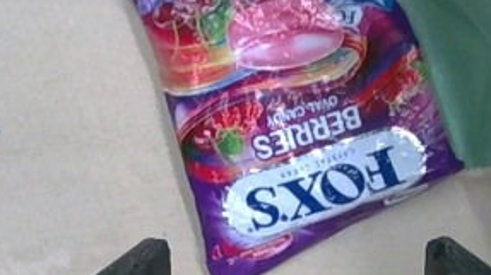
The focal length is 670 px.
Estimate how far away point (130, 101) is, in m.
0.330
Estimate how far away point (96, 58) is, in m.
0.327
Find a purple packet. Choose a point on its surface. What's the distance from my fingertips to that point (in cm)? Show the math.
Where the fingertips would meet: pixel (297, 251), depth ~ 15.0 cm
Purple packet: pixel (308, 120), depth ~ 31.3 cm
Forward = object depth - fingertip depth = 31.3 - 15.0 = 16.3 cm
Right of the fingertips ~ 0.4 cm
Down from the fingertips ~ -4.3 cm
Total distance = sqrt(forward**2 + right**2 + down**2) = sqrt(16.3**2 + 0.4**2 + (-4.3)**2) = 16.9 cm
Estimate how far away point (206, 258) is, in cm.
32.8
